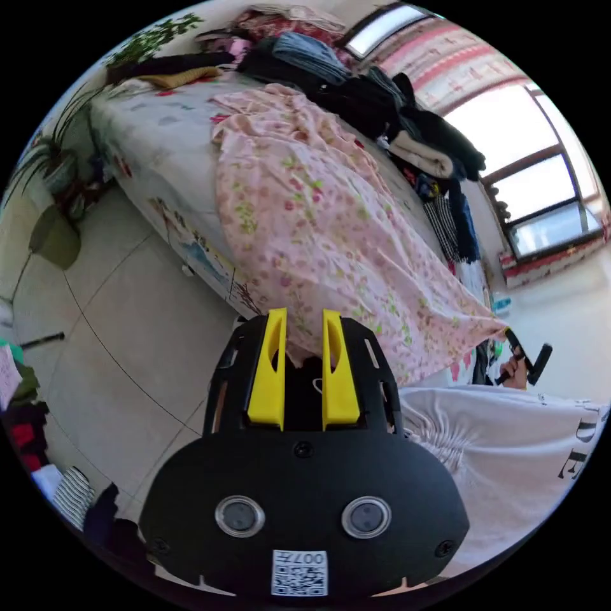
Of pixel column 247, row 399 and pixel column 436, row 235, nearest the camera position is pixel column 247, row 399.
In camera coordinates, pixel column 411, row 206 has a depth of 54.4 centimeters.
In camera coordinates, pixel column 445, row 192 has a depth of 54.9 centimeters.
